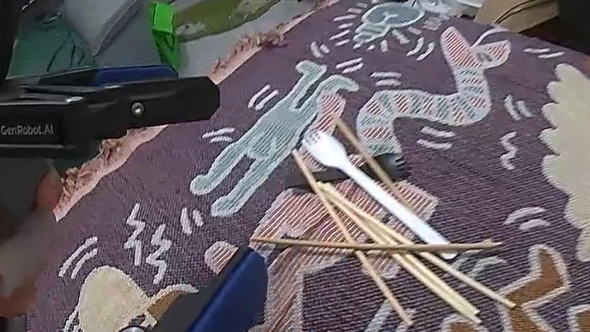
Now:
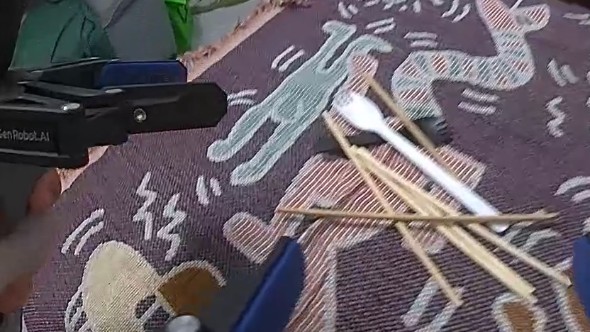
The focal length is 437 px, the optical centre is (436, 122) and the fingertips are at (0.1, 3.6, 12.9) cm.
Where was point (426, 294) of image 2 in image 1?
[381, 314]
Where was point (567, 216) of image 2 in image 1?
[513, 244]
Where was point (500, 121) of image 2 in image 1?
[456, 156]
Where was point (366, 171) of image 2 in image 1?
[330, 204]
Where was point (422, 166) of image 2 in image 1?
[381, 200]
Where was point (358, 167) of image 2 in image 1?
[323, 201]
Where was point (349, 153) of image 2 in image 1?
[316, 188]
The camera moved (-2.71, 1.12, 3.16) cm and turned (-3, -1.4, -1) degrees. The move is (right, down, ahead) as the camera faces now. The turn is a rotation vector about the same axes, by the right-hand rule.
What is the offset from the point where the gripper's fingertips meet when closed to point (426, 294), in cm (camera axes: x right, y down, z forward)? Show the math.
Match in image 1: (381, 314)
Lens distortion: too large to triangulate
Depth ≈ 25.8 cm
Right of the camera ≈ -0.6 cm
Down from the camera ≈ 10.7 cm
Offset = (right, down, depth) − fingertips = (-0.6, 10.7, 25.8) − (0.1, 3.6, 12.9) = (-0.7, 7.1, 12.9) cm
Would the fingertips close on that exact spot? no
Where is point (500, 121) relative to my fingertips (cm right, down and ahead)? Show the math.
Match in image 1: (456, 156)
Lens distortion: small
Without the rotation = (456, 156) rotated by (3, 1.4, 1) degrees = (466, 134)
Disparity in x = 466 − 500 = -34 px
Pixels from centre = 466 − 436 = 30 px
Depth = (focal length × move right − pixels from centre × move ahead) ÷ disparity = (437 × (-2.71) − 30 × 3.16) ÷ (-34) = (-1184.27 − 94.8) ÷ (-34) = -1279.07 ÷ (-34) = 37.6 cm
Right of the camera = (x − centre x) × depth ÷ focal length = (500 − 436) × 37.6 ÷ 437 = 5.5 cm
Down from the camera = (y − centre y) × depth ÷ focal length = (121 − 122) × 37.6 ÷ 437 = -0.1 cm
Offset = (right, down, depth) − fingertips = (5.5, -0.1, 37.6) − (0.1, 3.6, 12.9) = (5.4, -3.7, 24.7) cm
Would the fingertips close on that exact spot? no
